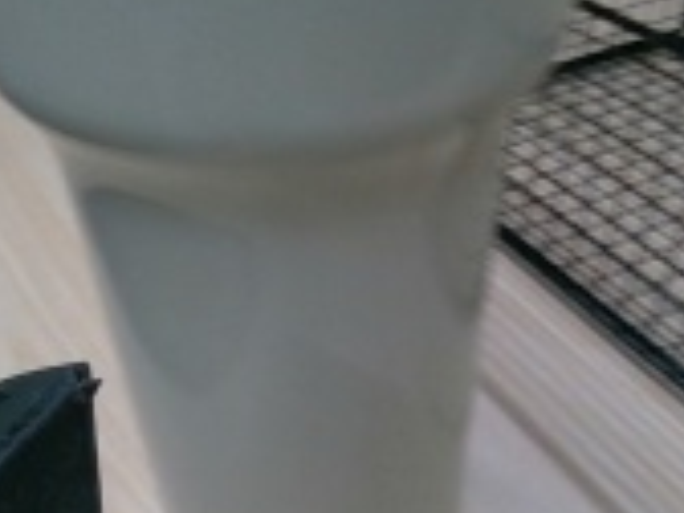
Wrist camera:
Q: How much extra distance from the camera does the point at (136, 323) have compared with the point at (274, 6)?
1. 0.048 m
2. 0.111 m
3. 0.073 m
4. 0.031 m
A: 1.
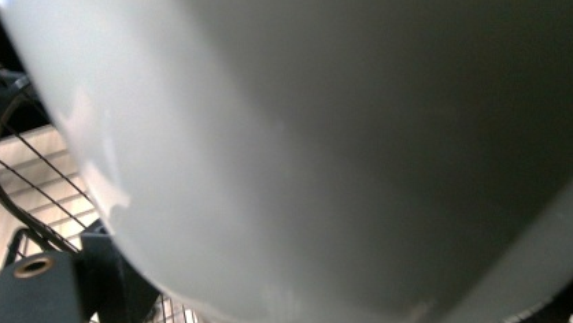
Q: How much extra distance from the camera does the point at (14, 189) have compared with the point at (89, 267)?
1. 0.050 m
2. 0.525 m
3. 0.240 m
4. 0.110 m
A: 3.
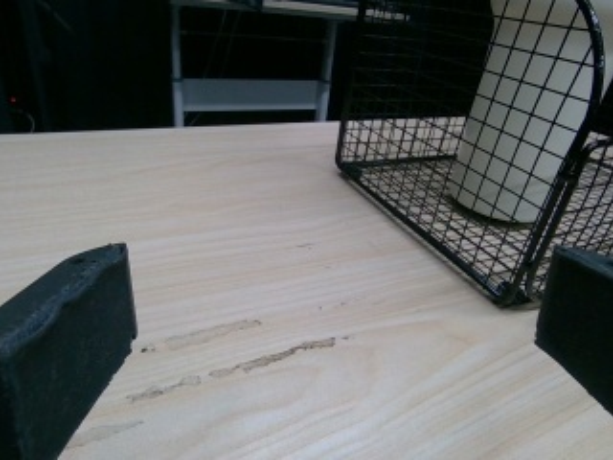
Q: How much extra distance from the camera does the point at (165, 163) have compared with the point at (133, 361)?
1. 0.044 m
2. 0.196 m
3. 0.093 m
4. 0.414 m
A: 2.
